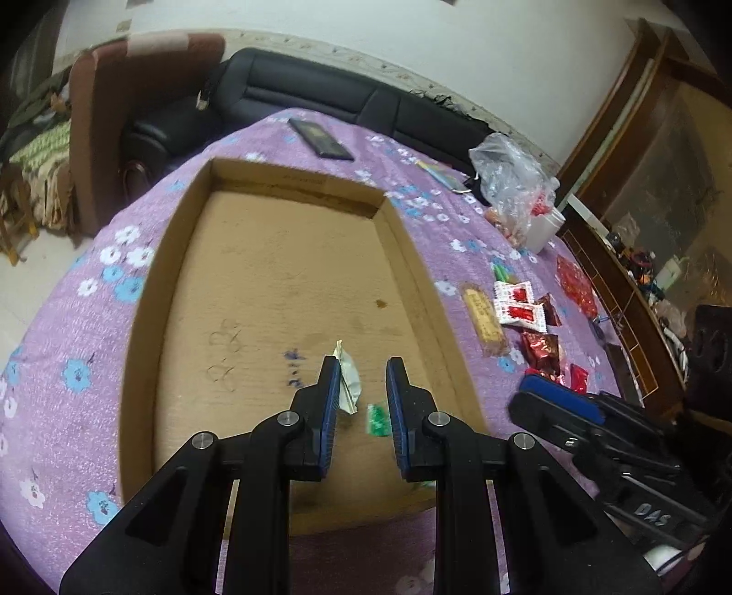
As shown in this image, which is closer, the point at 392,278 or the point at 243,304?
the point at 243,304

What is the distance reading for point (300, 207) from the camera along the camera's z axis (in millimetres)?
289

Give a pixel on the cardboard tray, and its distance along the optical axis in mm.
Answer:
[151,293], 137 mm

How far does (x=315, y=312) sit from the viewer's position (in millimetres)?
209

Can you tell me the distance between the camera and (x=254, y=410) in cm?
14.5

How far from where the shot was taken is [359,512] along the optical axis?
0.408 feet

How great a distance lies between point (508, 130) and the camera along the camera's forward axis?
4.584 feet

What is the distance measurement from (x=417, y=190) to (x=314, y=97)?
1122 mm

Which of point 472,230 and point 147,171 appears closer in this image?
point 472,230

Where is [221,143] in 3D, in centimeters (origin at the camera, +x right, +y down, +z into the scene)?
(-20.0, -22.1, 31.8)

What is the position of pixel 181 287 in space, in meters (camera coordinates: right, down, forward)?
(-0.131, -0.008, 0.174)

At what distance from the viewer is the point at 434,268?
0.32m

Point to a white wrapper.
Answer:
[348,380]

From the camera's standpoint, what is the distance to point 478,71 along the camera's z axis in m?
1.15

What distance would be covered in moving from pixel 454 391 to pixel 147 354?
198 millimetres

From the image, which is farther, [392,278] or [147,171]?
[147,171]

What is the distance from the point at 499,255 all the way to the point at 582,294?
0.27 metres

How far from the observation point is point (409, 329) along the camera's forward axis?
0.782 feet

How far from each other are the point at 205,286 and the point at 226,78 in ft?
4.97
